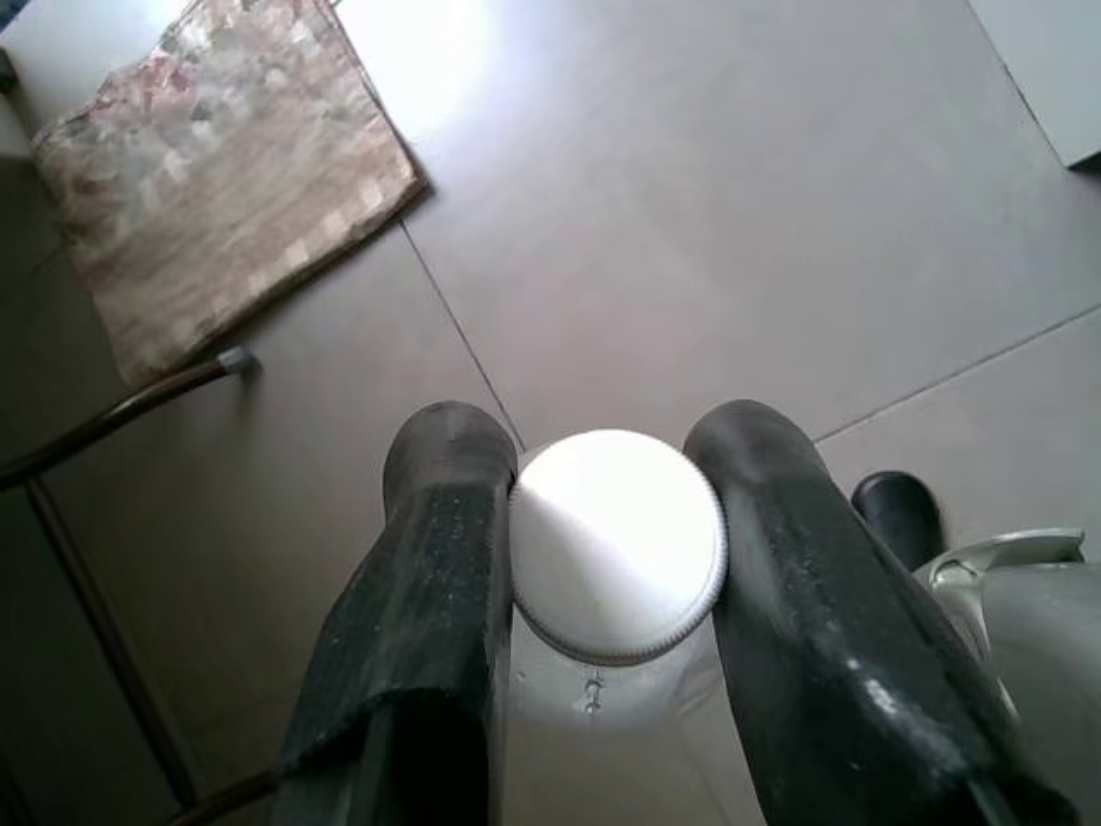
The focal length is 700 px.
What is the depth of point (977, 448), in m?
0.585
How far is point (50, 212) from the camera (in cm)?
79.6
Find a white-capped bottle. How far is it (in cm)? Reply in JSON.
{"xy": [618, 542], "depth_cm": 8.2}
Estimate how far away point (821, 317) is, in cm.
60.5
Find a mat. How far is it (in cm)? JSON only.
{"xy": [214, 164], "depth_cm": 73.3}
